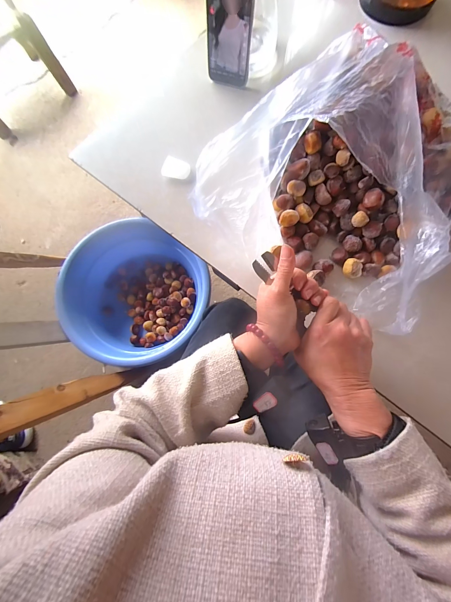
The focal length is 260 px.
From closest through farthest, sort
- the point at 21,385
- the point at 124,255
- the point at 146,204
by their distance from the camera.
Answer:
1. the point at 146,204
2. the point at 124,255
3. the point at 21,385

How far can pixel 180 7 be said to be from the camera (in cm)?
142.1

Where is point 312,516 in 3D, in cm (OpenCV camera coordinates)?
(6.2, 15.4, 18.7)

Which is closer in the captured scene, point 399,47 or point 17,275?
point 399,47

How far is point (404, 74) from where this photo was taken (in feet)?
0.962

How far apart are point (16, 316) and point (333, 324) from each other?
43.32 inches

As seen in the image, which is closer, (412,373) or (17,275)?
(412,373)

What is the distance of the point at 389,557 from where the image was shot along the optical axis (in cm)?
20.6

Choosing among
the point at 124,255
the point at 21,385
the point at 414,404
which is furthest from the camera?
the point at 21,385

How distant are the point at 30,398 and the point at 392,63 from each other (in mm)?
669

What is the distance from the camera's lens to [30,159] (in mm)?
1140

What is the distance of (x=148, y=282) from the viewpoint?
0.713 meters

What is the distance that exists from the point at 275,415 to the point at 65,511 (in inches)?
15.57

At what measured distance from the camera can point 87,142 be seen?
474mm

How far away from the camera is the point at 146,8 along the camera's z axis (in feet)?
4.668

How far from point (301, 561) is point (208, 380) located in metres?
0.170

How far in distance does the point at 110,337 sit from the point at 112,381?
0.475 feet

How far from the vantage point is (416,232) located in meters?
0.289

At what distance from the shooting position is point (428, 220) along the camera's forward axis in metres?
0.284

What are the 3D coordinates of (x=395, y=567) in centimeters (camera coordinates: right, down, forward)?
(13.0, 20.4, 20.1)

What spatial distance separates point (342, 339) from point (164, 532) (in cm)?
24.1

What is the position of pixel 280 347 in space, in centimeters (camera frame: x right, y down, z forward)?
(6.5, 5.6, 31.3)

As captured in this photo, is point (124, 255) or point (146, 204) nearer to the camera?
point (146, 204)
